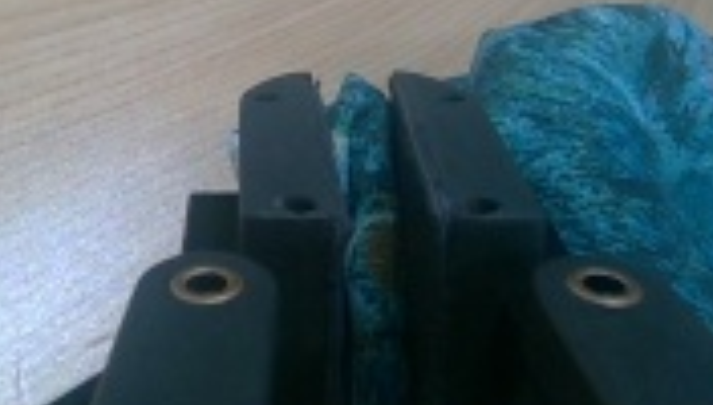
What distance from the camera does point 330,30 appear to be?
224mm

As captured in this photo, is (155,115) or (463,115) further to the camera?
(155,115)

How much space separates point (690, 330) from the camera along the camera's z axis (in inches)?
2.75

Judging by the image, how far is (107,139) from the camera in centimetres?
17.1

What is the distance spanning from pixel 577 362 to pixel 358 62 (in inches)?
6.44

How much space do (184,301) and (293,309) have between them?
0.044ft

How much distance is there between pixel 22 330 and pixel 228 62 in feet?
0.270

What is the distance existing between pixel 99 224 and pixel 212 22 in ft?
0.218

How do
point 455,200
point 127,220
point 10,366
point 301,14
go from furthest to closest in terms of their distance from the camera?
1. point 301,14
2. point 127,220
3. point 10,366
4. point 455,200

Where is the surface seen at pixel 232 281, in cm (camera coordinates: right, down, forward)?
(-1.1, 0.7, 7.4)

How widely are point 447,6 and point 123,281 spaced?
0.141 m

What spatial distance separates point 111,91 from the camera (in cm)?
17.7

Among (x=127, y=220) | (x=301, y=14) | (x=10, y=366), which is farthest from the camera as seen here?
(x=301, y=14)

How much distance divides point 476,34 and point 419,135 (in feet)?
0.551

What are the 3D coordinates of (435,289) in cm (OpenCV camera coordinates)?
(0.7, 0.8, 8.2)

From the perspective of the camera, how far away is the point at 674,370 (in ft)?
0.214

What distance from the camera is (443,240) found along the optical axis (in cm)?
8.0

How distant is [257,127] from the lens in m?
0.097

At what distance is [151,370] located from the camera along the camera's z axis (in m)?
0.063

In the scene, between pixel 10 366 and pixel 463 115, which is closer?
pixel 463 115

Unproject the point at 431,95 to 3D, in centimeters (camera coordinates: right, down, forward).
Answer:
(0.9, -1.3, 10.7)

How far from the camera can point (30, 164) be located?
0.521 ft

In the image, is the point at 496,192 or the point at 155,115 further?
the point at 155,115
